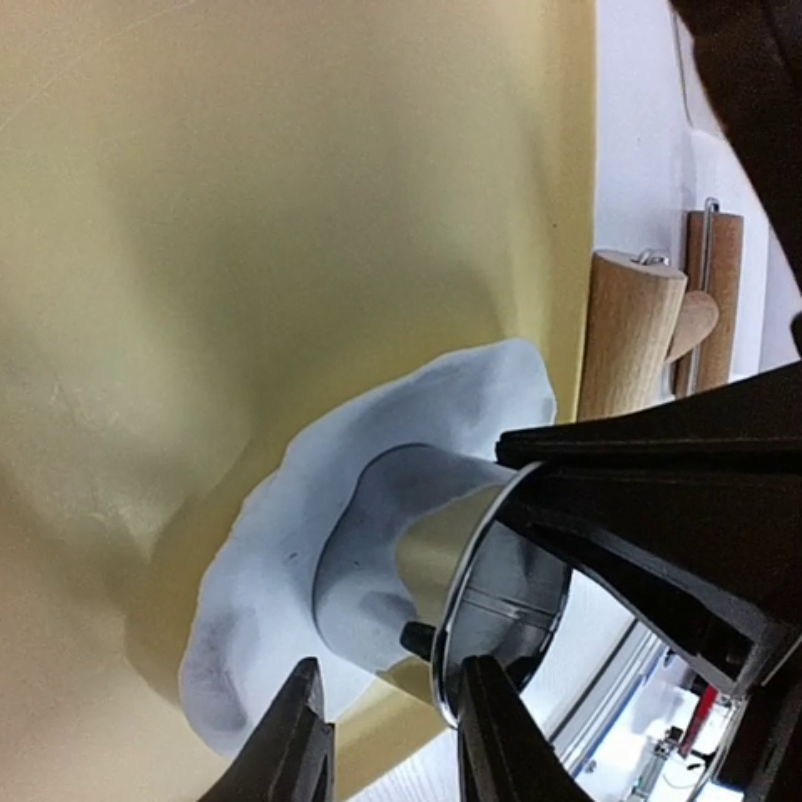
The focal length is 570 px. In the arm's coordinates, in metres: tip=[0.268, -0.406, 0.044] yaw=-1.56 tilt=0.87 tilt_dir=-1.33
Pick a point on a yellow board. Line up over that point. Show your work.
Yellow board: pixel (181, 224)
Going straight down, the gripper lands at: (312, 621)
Error right in the image: about -0.014 m
Error up in the image: about 0.078 m
Image right, in the arm's axes = (cos(yaw), sin(yaw)) = (cos(-1.56), sin(-1.56)) = (0.011, -1.000)
Image up, in the arm's axes = (-sin(yaw), cos(yaw)) = (1.000, 0.011)
Move = error right * image right + error up * image up = -0.014 * (0.011, -1.000) + 0.078 * (1.000, 0.011) = (0.078, 0.015) m
Goal = tip + move = (0.268, -0.406) + (0.078, 0.015) = (0.346, -0.391) m
Distance to move = sqrt(0.078^2 + 0.015^2) = 0.079 m
Lined up to begin with (within 0.02 m)? 0.079 >= 0.02, so no
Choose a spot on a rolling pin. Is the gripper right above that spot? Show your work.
Rolling pin: pixel (712, 246)
Going straight down, the gripper lands at: (312, 621)
Error right in the image: about 0.245 m
Error up in the image: about 0.077 m
Image right, in the arm's axes = (cos(yaw), sin(yaw)) = (cos(-1.56), sin(-1.56)) = (0.011, -1.000)
Image up, in the arm's axes = (-sin(yaw), cos(yaw)) = (1.000, 0.011)
Move = error right * image right + error up * image up = 0.245 * (0.011, -1.000) + 0.077 * (1.000, 0.011) = (0.080, -0.244) m
Goal = tip + move = (0.268, -0.406) + (0.080, -0.244) = (0.348, -0.650) m
Distance to move = sqrt(0.080^2 + (-0.244)^2) = 0.257 m
Lined up (within 0.02 m)? 0.257 >= 0.02, so no
